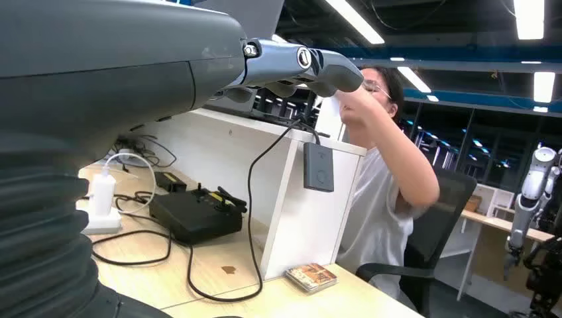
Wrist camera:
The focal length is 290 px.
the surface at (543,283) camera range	1152 mm
